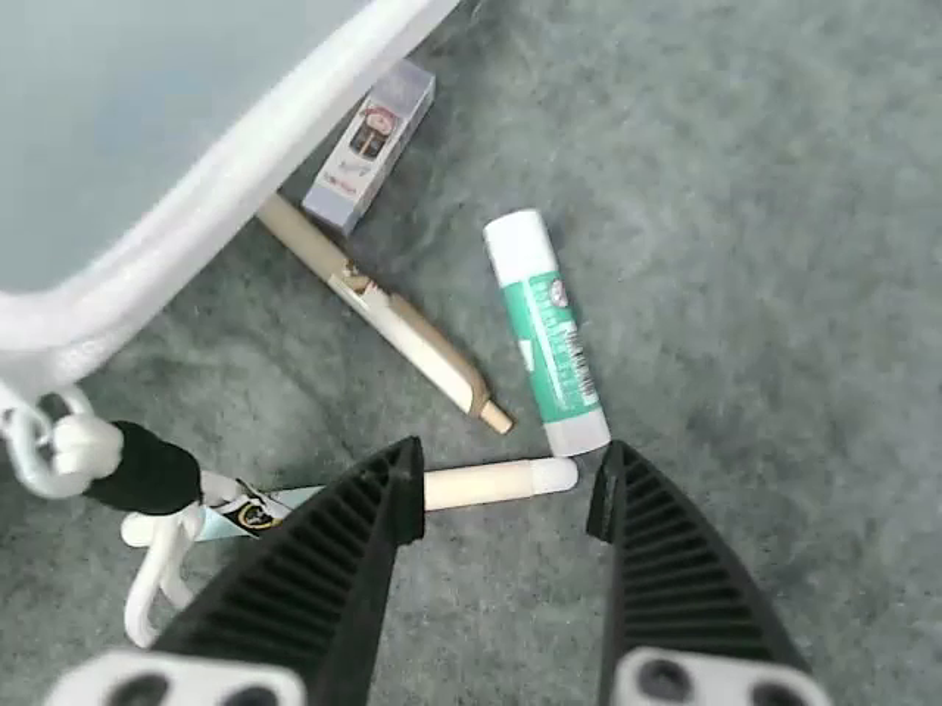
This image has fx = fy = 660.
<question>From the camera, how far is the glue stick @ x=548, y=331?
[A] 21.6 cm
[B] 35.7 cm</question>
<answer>[A]</answer>
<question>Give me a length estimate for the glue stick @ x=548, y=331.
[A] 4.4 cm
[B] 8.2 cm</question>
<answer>[B]</answer>
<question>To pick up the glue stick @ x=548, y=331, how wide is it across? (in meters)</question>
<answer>0.020 m</answer>
